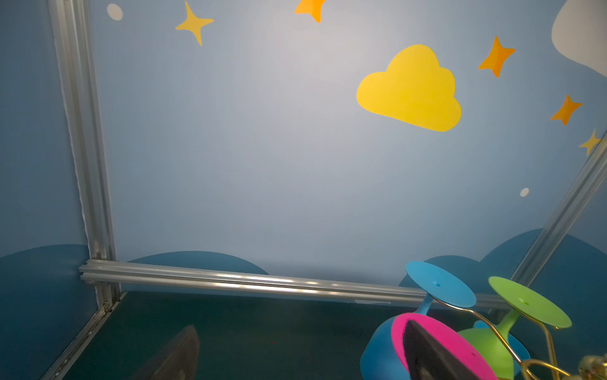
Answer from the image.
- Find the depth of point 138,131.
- ~39.2cm
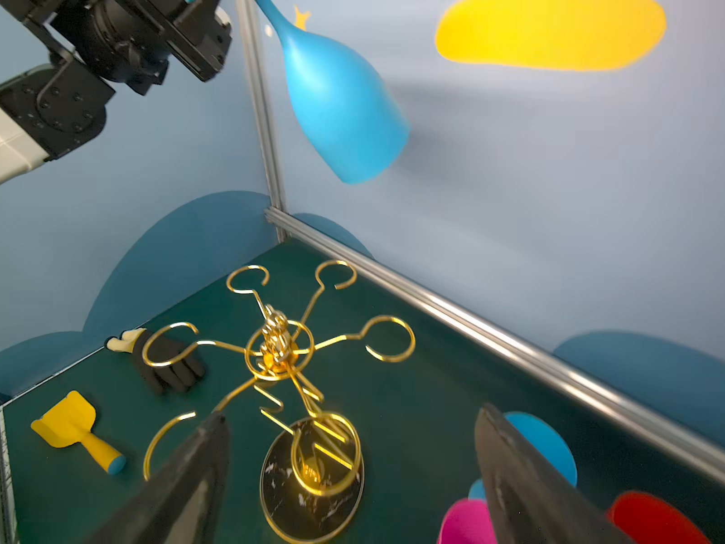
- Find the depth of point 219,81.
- ~69.0cm
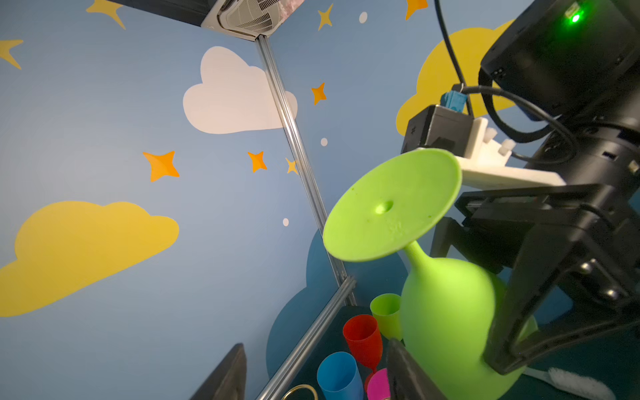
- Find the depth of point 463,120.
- ~13.6cm
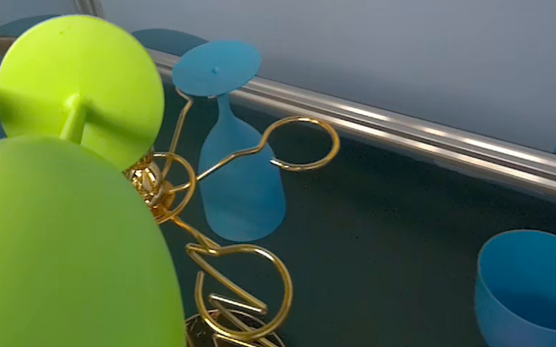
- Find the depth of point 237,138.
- ~44.5cm
